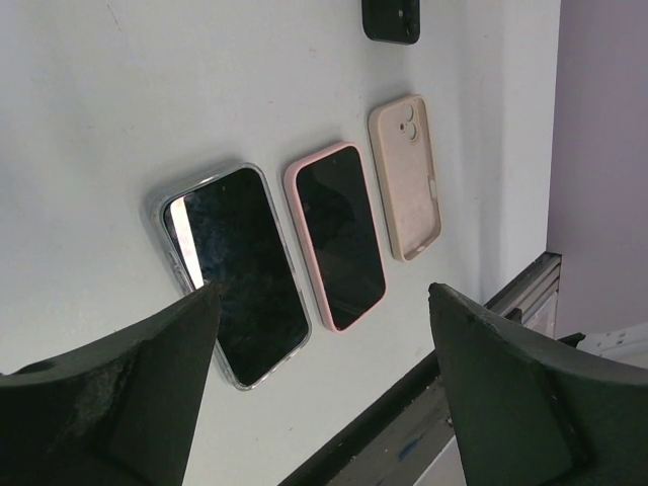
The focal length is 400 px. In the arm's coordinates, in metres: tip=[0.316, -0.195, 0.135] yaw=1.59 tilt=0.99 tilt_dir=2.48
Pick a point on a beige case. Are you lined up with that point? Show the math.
Beige case: at (399, 129)
Going straight down, the gripper lands at: (188, 252)
Gap right in the image ≈ 0.211 m
Gap up in the image ≈ 0.086 m
Image right, in the arm's axes = (cos(yaw), sin(yaw)) = (cos(1.59), sin(1.59)) = (-0.019, 1.000)
Image up, in the arm's axes = (-sin(yaw), cos(yaw)) = (-1.000, -0.019)
Move = gap right × image right + gap up × image up = 0.211 × (-0.019, 1.000) + 0.086 × (-1.000, -0.019) = (-0.090, 0.209) m
Goal = tip + move = (0.316, -0.195) + (-0.090, 0.209) = (0.226, 0.014) m
Length of the move = √((-0.090)² + 0.209²) = 0.228 m
Lined up (within 0.02 m)? 0.228 ≥ 0.02, so no
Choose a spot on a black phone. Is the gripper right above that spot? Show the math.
Black phone: at (390, 20)
Going straight down, the gripper lands at: (188, 252)
Gap right in the image ≈ 0.172 m
Gap up in the image ≈ 0.166 m
Image right, in the arm's axes = (cos(yaw), sin(yaw)) = (cos(1.59), sin(1.59)) = (-0.019, 1.000)
Image up, in the arm's axes = (-sin(yaw), cos(yaw)) = (-1.000, -0.019)
Move = gap right × image right + gap up × image up = 0.172 × (-0.019, 1.000) + 0.166 × (-1.000, -0.019) = (-0.169, 0.169) m
Goal = tip + move = (0.316, -0.195) + (-0.169, 0.169) = (0.147, -0.026) m
Length of the move = √((-0.169)² + 0.169²) = 0.239 m
Lined up (within 0.02 m)? 0.239 ≥ 0.02, so no
